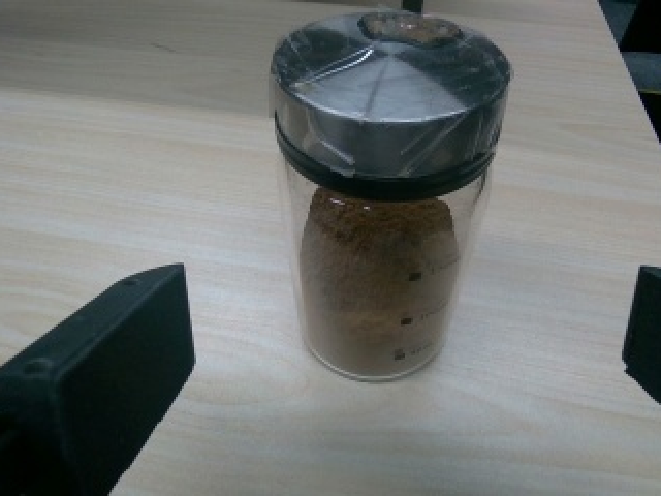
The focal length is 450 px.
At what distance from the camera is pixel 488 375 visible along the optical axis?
176 mm

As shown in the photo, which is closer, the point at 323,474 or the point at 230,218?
the point at 323,474

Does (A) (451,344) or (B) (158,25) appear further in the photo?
(B) (158,25)

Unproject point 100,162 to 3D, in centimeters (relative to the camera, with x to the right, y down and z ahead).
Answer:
(-13.9, -5.2, 28.3)

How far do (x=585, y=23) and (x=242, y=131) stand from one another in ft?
1.152

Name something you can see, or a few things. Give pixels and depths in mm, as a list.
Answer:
- brown-powder jar (389, 197): 105 mm
- tabletop (83, 156): 288 mm

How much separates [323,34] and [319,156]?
3.8cm

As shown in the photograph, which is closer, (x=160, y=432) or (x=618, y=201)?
(x=160, y=432)

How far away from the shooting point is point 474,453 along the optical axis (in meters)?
0.156

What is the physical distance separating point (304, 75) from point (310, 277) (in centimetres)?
6.5

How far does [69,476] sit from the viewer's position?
0.061 m

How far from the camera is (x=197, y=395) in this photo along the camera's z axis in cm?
17.7

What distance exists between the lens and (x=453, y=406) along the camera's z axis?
0.551ft

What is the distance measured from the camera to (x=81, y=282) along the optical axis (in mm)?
218

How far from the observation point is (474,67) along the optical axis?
105 millimetres

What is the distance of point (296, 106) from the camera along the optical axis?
0.100 m

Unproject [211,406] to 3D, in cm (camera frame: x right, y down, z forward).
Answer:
(-4.5, 6.0, 17.4)

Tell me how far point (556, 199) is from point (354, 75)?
187 millimetres
